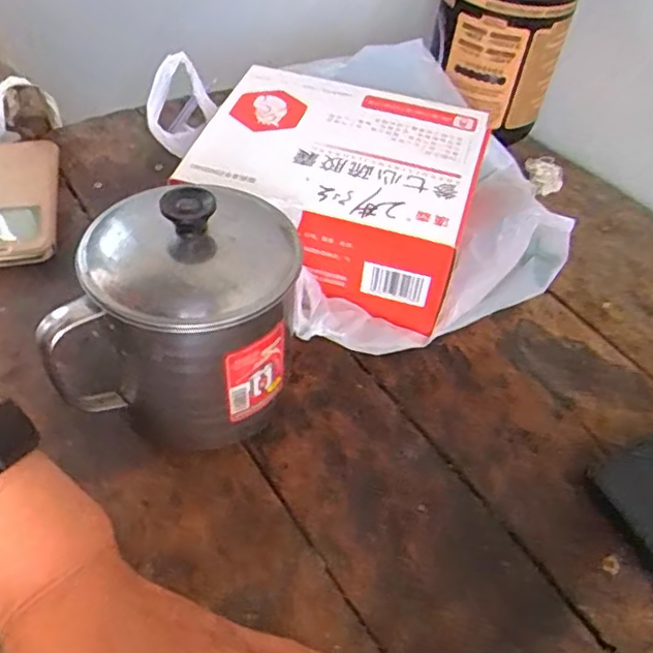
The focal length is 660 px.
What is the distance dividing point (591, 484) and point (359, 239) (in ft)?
0.63

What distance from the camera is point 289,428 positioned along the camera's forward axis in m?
0.38

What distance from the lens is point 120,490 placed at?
34.9cm

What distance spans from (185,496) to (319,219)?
0.17 meters

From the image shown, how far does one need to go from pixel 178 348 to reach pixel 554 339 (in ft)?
0.85

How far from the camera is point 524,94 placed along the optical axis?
52.7 cm

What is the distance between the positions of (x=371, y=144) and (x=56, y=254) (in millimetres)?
237

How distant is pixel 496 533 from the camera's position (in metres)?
0.35

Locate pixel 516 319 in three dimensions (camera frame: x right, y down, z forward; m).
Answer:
(0.129, -0.005, 0.448)

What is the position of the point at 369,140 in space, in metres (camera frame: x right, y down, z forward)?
(0.028, -0.122, 0.430)

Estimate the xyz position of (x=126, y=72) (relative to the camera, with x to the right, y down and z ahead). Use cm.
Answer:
(-42.7, -54.2, 140.1)

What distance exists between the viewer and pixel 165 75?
48.5 cm

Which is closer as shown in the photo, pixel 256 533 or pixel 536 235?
pixel 256 533

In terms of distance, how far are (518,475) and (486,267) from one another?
0.14 metres

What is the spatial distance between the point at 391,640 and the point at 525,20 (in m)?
0.42

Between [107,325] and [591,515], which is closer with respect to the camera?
[107,325]

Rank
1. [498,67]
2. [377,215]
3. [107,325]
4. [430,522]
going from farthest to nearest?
[498,67] > [377,215] > [430,522] > [107,325]

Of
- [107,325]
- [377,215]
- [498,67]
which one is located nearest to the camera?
[107,325]

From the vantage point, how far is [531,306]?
0.45m

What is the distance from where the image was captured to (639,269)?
48.9 centimetres

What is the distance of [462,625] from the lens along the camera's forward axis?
1.030 ft

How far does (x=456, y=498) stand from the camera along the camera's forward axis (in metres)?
0.36

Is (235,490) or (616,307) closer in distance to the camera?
(235,490)
